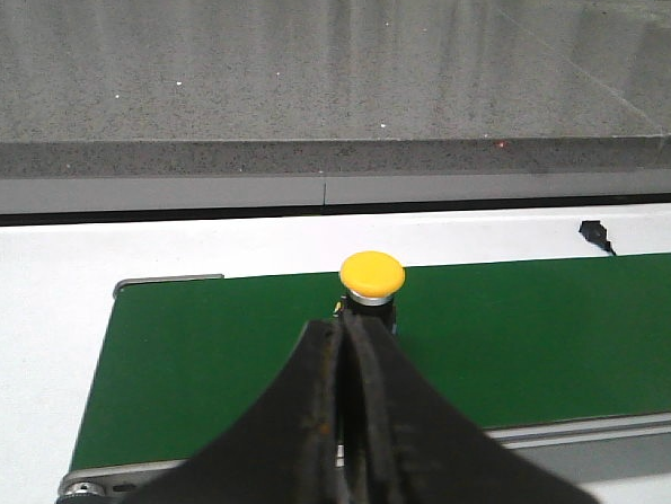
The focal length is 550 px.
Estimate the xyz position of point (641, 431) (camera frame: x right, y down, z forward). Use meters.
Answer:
(0.190, 0.111, 0.350)

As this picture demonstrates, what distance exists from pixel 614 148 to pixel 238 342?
47.4 cm

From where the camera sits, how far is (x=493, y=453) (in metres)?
0.069

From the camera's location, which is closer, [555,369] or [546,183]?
[555,369]

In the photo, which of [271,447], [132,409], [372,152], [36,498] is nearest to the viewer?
[271,447]

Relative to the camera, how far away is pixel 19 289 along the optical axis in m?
0.505

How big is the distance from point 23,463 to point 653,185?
0.692 m

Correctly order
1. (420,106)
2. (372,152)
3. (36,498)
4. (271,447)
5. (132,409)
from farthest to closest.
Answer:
(420,106)
(372,152)
(36,498)
(132,409)
(271,447)

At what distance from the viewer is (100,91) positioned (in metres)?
0.631

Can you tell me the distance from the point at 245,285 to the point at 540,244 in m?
0.340

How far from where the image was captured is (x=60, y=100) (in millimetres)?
606

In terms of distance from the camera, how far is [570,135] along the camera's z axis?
59.5cm

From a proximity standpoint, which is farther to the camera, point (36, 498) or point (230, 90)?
point (230, 90)

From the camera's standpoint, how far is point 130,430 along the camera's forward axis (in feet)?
1.050

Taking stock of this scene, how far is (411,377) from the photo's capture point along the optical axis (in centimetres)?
9.2

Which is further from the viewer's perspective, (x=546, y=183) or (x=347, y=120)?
(x=546, y=183)

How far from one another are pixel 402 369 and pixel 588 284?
1.278 ft

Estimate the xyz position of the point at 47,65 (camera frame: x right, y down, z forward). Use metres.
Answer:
(-0.358, -0.232, 0.688)

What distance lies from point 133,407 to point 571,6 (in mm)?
1112

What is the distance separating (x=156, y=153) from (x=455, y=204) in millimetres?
335

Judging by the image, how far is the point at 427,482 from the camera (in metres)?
0.063

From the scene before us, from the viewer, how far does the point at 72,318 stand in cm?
47.9

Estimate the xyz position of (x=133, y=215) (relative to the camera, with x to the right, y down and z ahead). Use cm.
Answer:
(-21.8, -3.9, 60.0)
